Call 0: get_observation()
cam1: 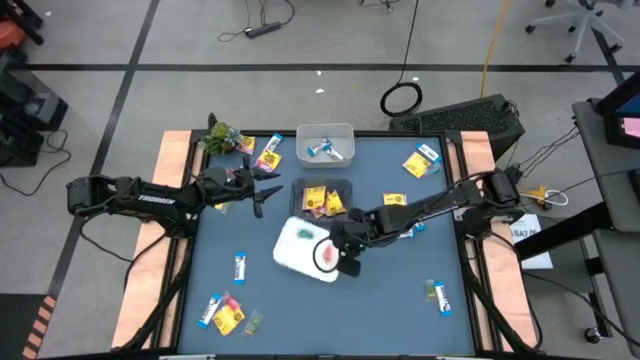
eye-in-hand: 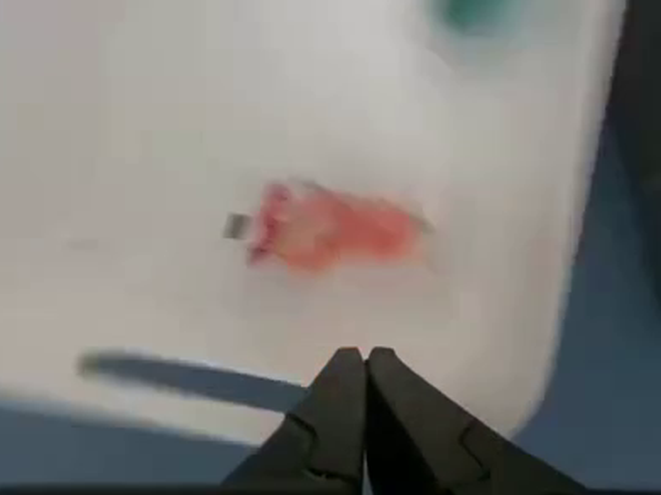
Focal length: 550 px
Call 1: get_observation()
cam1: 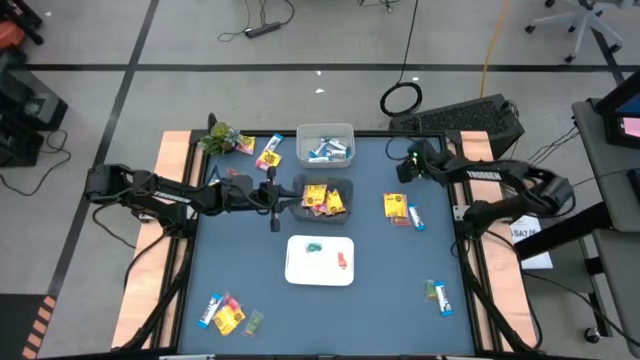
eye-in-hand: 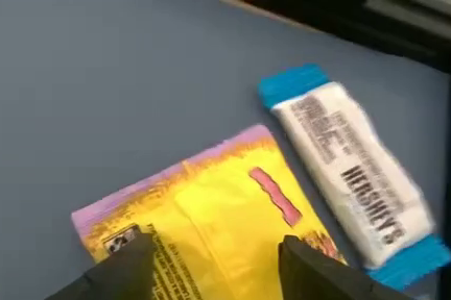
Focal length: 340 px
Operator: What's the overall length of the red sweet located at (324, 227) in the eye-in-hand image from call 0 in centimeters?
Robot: 5.4 centimetres
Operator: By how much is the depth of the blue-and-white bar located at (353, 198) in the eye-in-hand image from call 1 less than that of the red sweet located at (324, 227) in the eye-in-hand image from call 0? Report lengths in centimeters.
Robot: 5.9 centimetres
